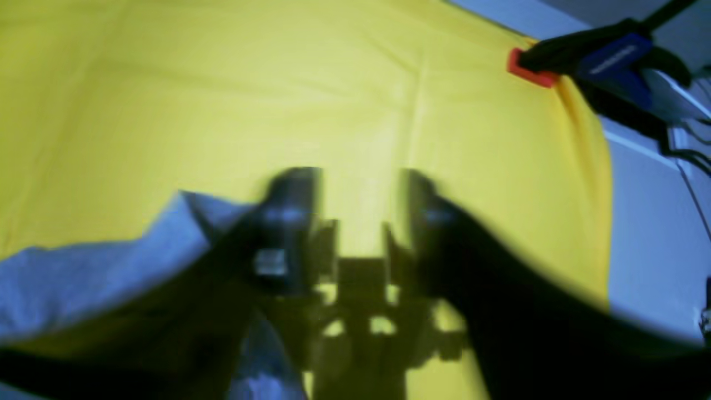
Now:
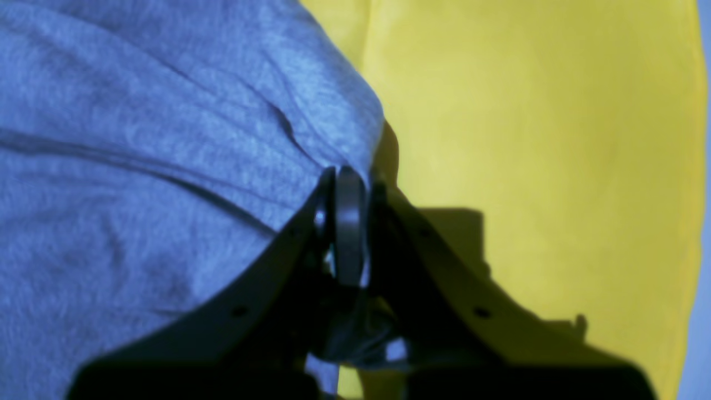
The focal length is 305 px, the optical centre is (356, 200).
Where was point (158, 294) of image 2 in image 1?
out of view
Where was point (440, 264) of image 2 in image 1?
on the gripper
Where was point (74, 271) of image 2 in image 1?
out of view
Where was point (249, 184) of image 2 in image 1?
out of view
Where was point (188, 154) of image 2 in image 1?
out of view
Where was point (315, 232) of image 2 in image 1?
on the gripper
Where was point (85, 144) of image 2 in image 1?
out of view
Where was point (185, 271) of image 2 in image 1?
out of view
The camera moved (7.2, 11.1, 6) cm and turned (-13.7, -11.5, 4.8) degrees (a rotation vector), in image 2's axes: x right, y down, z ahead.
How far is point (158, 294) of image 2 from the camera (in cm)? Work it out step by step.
In image 1: out of view, so can't triangulate
Estimated depth ~ 13.4 cm
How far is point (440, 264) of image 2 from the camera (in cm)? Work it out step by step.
In image 1: it moves with the camera, so can't triangulate
Estimated depth ~ 7.2 cm
